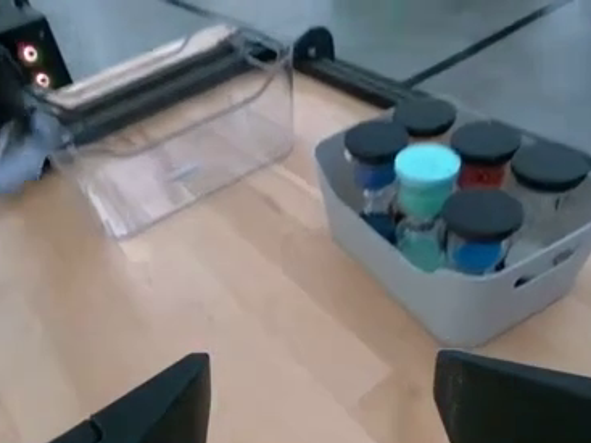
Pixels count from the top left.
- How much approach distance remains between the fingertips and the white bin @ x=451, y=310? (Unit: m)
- Along the tool axis, the white bin @ x=451, y=310 sits beyond the tool tip by 0.22 metres.
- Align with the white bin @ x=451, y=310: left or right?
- To grasp the white bin @ x=451, y=310, the jaws have to slide right.
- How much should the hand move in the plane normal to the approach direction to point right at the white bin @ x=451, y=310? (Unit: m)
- The alignment correction needed for the white bin @ x=451, y=310 in the tool frame is 0.10 metres to the right and 0.08 metres down.
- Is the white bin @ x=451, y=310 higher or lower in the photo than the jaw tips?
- In the photo, the white bin @ x=451, y=310 appears higher than the jaw tips.
